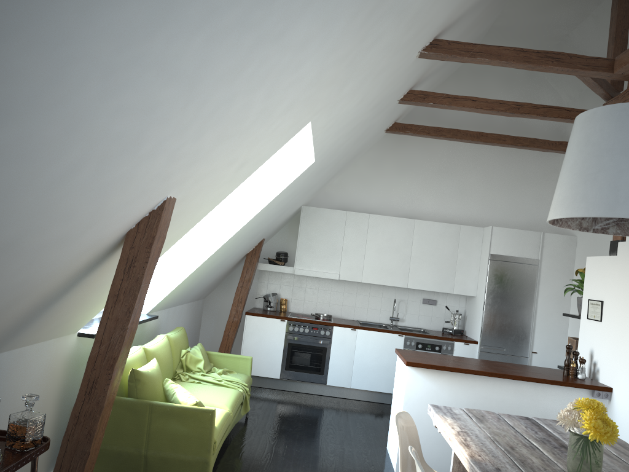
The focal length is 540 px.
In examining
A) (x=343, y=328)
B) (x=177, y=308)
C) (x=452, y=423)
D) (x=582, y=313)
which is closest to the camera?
(x=452, y=423)

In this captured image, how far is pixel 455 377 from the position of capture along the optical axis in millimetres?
4497

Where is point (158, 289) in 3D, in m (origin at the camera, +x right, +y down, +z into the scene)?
(-1.47, 0.50, 5.15)

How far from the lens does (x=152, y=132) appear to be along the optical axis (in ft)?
6.71

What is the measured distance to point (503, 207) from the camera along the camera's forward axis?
7591mm

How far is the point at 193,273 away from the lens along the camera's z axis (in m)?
5.27

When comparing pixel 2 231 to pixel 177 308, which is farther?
pixel 177 308

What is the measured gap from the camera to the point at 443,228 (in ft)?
23.4

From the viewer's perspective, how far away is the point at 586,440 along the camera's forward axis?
2437mm

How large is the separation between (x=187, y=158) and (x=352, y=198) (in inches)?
205

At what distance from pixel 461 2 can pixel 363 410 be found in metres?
4.42

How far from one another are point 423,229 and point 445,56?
291 centimetres

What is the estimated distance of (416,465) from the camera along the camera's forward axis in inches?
98.8

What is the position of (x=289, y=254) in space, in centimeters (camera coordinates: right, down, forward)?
(-36, 25, 762)

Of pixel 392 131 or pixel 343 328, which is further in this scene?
pixel 392 131

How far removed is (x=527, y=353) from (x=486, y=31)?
4.02 m

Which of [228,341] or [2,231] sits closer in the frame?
[2,231]

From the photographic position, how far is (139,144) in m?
2.04

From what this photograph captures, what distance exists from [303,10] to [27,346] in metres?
2.40

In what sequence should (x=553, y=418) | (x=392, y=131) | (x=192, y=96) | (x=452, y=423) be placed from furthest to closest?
1. (x=392, y=131)
2. (x=553, y=418)
3. (x=452, y=423)
4. (x=192, y=96)

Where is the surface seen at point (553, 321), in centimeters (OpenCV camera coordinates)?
(296, 105, 675)

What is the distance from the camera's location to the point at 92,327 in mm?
3982

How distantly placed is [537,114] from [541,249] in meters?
1.81
